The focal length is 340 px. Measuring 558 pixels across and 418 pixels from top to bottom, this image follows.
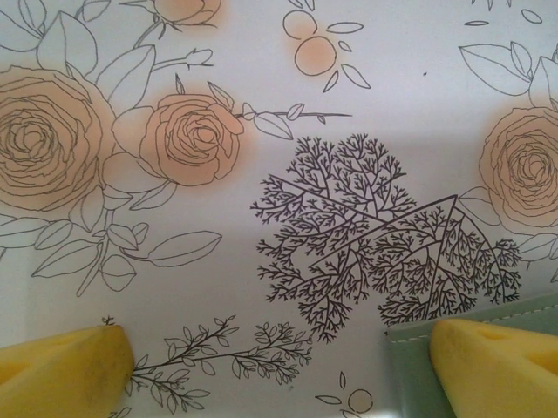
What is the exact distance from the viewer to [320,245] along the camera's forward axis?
0.10 m

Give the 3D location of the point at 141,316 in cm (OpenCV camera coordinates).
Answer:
(-3.9, 2.9, 9.3)

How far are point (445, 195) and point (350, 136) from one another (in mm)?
34

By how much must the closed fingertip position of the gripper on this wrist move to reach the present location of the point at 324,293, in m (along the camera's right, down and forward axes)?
(0.011, -0.010, 0.005)

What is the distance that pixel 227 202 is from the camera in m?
0.10

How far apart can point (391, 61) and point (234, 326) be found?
0.296ft

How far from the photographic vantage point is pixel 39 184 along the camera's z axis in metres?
0.09

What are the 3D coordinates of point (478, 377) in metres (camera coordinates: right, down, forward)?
(0.045, 0.039, 0.078)

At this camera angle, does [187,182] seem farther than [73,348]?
Yes

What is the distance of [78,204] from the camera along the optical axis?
9.1cm

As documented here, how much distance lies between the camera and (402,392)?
100mm

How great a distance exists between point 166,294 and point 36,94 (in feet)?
0.21

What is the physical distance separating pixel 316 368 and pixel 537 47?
121 millimetres

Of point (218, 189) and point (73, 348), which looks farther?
point (218, 189)

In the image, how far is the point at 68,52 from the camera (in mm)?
91

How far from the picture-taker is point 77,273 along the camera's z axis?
3.58 inches

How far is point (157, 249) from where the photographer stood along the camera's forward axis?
93mm

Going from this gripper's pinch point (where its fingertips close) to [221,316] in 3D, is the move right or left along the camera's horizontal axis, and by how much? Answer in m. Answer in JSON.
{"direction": "left", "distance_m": 0.019}

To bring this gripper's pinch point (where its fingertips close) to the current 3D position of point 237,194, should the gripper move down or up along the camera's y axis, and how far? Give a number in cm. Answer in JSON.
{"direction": "up", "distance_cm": 3.9}

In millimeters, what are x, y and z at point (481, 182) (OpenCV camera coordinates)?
(62, -8, 104)

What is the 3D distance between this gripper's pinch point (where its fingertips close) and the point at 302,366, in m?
0.01

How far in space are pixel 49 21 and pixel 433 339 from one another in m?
0.14

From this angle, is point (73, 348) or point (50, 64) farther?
point (50, 64)

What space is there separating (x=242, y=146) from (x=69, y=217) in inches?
1.99

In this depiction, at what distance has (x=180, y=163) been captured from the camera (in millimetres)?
94
